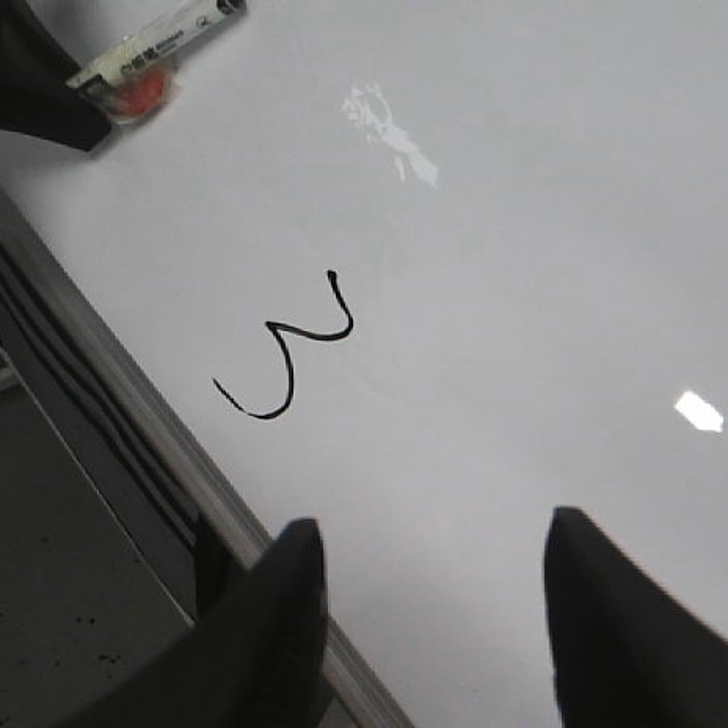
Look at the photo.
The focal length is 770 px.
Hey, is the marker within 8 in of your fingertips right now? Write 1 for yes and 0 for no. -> 0
